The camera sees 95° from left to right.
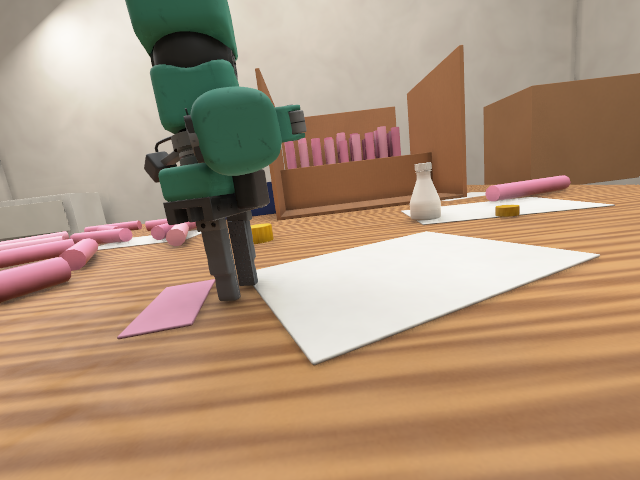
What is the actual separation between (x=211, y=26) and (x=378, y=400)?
293 millimetres

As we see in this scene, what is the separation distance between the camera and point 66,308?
1.117 ft

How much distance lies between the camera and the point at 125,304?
329 mm

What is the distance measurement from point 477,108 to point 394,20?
987 mm

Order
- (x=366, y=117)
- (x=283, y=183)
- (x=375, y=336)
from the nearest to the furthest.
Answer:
(x=375, y=336) → (x=283, y=183) → (x=366, y=117)

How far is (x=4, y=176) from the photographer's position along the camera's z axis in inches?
95.33

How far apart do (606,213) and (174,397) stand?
2.195 feet

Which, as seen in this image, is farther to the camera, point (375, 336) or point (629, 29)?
point (629, 29)

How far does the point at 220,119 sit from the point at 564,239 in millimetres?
426

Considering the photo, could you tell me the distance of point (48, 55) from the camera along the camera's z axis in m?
2.28

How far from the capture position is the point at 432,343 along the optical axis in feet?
0.61

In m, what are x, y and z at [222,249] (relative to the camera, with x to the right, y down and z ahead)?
(-0.092, 0.009, 0.277)

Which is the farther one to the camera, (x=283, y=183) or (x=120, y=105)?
(x=120, y=105)

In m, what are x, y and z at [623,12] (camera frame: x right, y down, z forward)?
(2.124, -1.592, 2.050)

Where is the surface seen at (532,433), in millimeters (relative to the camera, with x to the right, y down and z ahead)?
(84, 77, 116)

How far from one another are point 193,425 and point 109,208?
9.725 feet

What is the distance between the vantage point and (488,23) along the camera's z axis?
236.6 centimetres

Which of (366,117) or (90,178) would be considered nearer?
(366,117)

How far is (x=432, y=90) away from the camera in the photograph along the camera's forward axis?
3.742 ft

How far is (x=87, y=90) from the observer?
2336mm

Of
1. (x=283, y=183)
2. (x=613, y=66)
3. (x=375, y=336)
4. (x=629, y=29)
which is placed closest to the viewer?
(x=375, y=336)

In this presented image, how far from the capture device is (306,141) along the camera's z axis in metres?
1.66

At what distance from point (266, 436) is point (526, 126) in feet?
5.74
